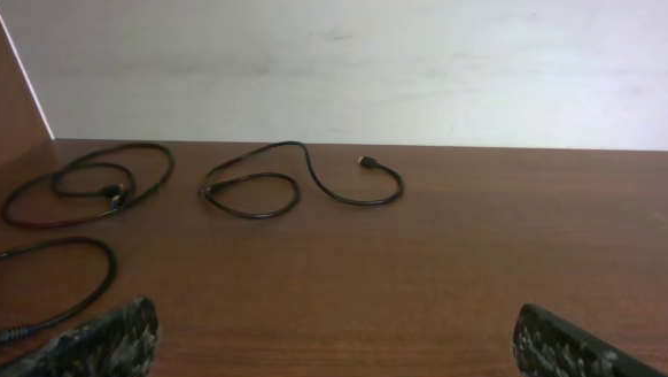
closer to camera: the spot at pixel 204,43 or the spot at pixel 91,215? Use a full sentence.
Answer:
Checking the spot at pixel 204,43 against the spot at pixel 91,215, the one with less depth is the spot at pixel 91,215.
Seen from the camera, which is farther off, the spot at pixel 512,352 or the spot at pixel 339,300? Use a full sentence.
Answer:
Comparing the spot at pixel 512,352 with the spot at pixel 339,300, the object at greater depth is the spot at pixel 339,300.
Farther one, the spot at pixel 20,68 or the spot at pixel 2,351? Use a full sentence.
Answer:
Of the spot at pixel 20,68 and the spot at pixel 2,351, the one sitting further away is the spot at pixel 20,68.
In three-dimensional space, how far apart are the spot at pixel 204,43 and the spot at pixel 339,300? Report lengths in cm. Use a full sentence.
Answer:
A straight line from the spot at pixel 204,43 to the spot at pixel 339,300 would be 45 centimeters long.
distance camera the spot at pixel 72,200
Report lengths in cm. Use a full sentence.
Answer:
From where the picture was taken, the spot at pixel 72,200 is about 48 centimeters away.
